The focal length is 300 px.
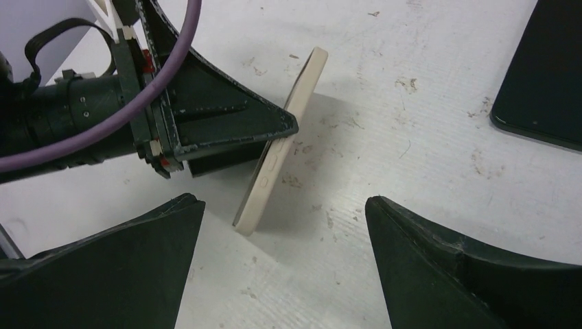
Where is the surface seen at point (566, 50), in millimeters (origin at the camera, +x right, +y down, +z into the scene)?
(208, -85, 221)

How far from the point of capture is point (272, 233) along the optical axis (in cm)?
25.3

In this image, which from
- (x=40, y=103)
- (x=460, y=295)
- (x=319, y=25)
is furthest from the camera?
(x=319, y=25)

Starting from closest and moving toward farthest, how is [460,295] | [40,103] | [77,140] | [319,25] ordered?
[460,295] < [77,140] < [40,103] < [319,25]

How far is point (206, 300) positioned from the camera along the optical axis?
0.250 meters

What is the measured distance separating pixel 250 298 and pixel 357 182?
5.02 inches

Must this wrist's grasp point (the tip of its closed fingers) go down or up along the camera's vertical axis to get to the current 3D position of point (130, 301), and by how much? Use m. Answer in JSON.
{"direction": "down", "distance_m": 0.021}

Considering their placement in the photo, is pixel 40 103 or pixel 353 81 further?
pixel 353 81

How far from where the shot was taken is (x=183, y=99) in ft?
0.581

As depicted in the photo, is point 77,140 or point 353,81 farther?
point 353,81

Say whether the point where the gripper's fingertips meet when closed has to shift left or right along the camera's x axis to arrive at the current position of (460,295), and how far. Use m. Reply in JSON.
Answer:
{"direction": "right", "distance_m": 0.044}

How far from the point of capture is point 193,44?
1.258 feet

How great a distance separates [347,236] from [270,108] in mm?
115

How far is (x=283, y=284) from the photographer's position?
234 mm

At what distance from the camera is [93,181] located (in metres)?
0.352

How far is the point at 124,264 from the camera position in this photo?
0.080 metres

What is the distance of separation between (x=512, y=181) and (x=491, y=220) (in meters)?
0.032

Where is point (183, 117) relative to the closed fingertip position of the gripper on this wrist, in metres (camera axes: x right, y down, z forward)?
(-0.059, -0.046, 0.026)

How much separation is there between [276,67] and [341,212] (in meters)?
0.173

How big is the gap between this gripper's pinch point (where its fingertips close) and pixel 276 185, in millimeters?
119

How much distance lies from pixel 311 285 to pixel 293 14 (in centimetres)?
28.9

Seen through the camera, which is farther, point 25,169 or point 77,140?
point 25,169

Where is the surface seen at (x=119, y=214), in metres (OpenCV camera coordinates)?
(-0.182, 0.055, 0.319)

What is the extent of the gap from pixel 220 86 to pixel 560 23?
0.871ft

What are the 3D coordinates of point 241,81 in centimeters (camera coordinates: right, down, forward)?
(-5.2, -9.2, 33.0)

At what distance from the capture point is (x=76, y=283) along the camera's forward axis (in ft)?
0.202

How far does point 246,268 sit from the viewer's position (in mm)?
249
